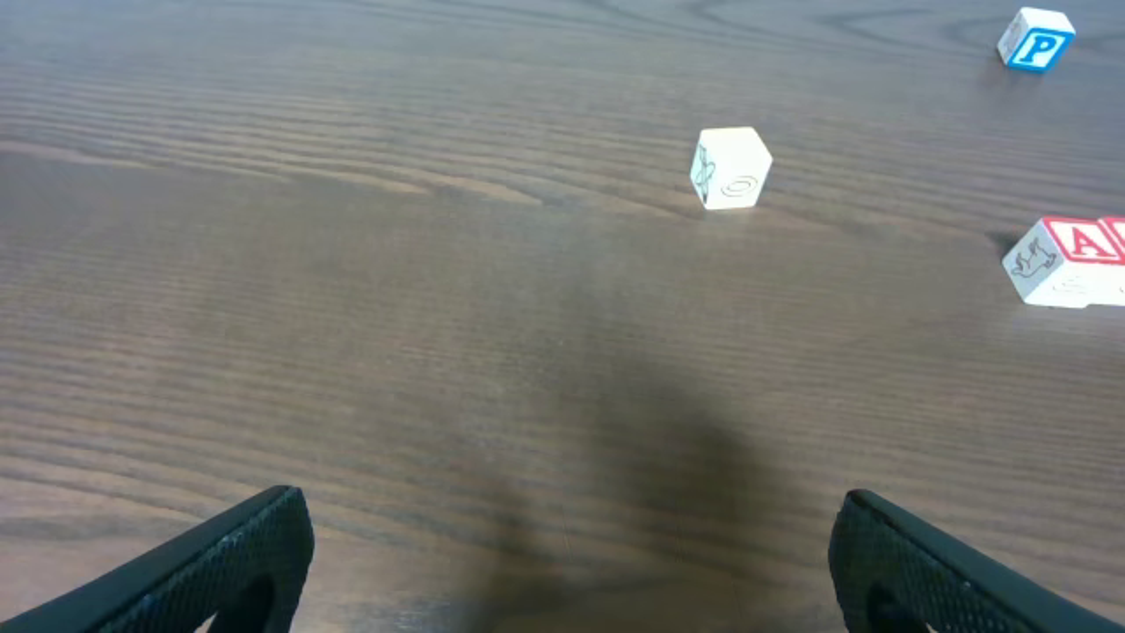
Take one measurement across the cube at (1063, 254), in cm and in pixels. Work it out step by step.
Actual size ≈ 4.3 cm
Opposite edges: (1063, 217), (1063, 306)
Apparent size = 306 − 217 = 89 px
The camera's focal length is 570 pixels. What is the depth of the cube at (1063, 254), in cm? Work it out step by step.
Depth = focal length × actual size ÷ apparent size = 570 × 4.3 ÷ 89 = 27.5 cm
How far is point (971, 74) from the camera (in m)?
0.407
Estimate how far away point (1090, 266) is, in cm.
25.4
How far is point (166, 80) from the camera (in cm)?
36.3
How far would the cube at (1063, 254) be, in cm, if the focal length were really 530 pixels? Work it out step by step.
Depth = focal length × actual size ÷ apparent size = 530 × 4.3 ÷ 89 = 25.6 cm
